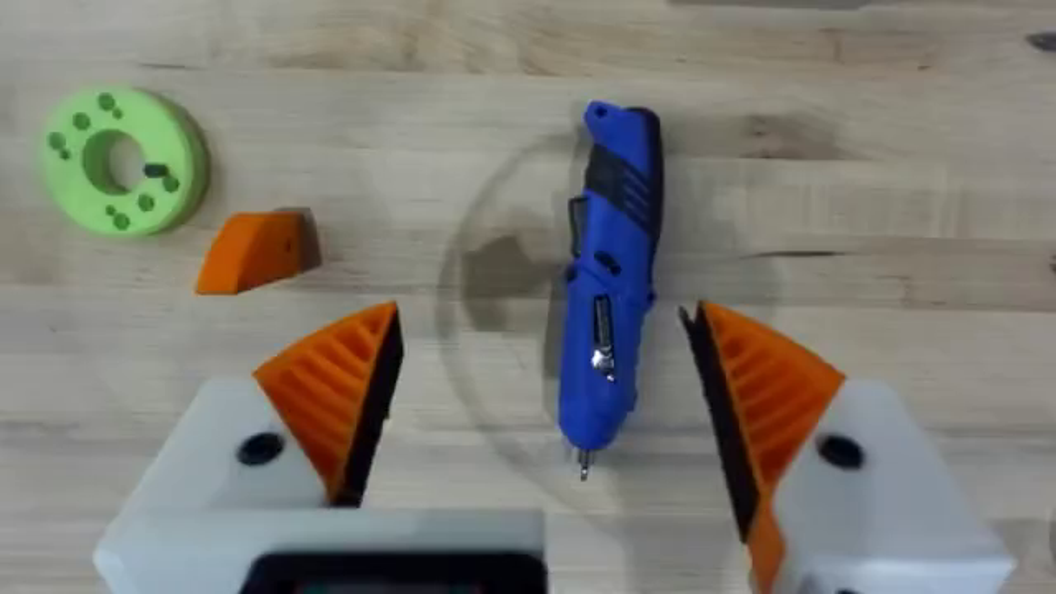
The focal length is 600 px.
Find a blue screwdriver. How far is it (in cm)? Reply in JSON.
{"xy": [603, 282], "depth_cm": 34.3}
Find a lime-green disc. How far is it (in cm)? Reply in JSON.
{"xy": [122, 160], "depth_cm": 37.2}
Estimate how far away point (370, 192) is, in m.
0.38
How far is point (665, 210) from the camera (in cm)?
37.8
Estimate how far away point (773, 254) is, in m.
0.38
